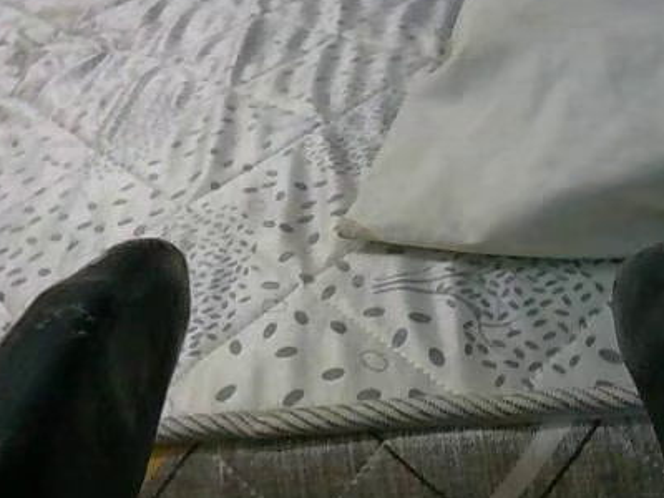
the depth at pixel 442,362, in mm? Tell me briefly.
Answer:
From where the picture was taken, pixel 442,362 is about 250 mm away.
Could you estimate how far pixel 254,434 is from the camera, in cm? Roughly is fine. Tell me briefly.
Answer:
In camera coordinates, pixel 254,434 has a depth of 25 cm.
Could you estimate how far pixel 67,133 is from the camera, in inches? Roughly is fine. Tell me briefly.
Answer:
From where the picture was taken, pixel 67,133 is about 19 in away.
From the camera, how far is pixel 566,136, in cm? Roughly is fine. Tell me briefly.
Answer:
Pixel 566,136 appears at a camera distance of 28 cm.
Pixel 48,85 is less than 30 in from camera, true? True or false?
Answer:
True.
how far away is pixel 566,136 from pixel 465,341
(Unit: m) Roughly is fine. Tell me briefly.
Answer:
The estimated distance from pixel 566,136 to pixel 465,341 is 0.10 m.
